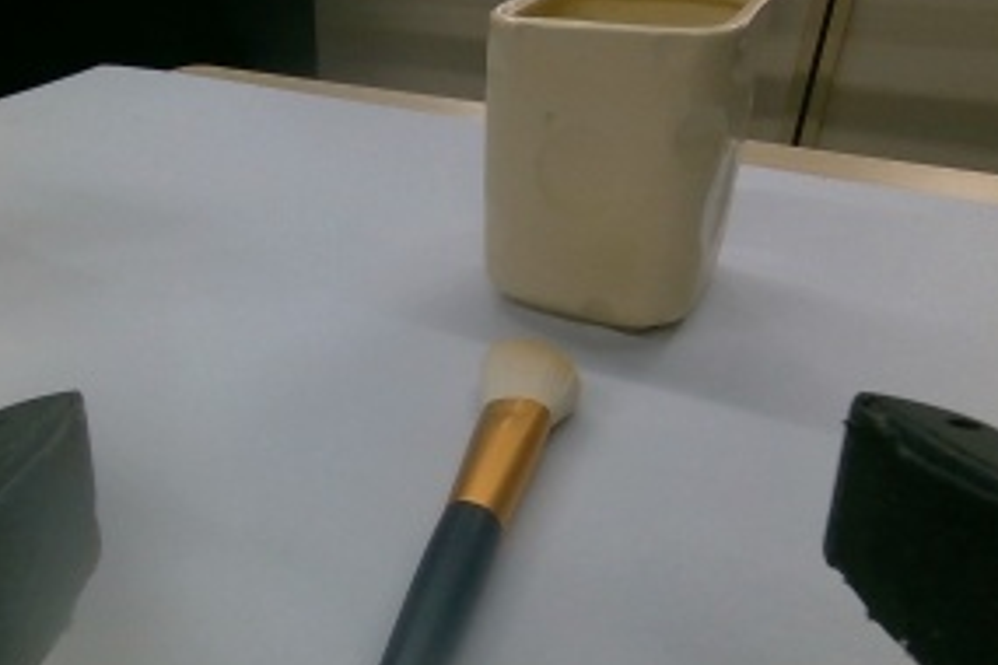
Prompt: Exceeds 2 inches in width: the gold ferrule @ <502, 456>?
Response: no

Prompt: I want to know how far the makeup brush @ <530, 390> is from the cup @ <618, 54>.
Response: 4 inches

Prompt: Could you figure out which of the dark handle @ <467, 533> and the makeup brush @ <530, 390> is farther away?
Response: the makeup brush

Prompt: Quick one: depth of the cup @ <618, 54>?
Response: 9 inches

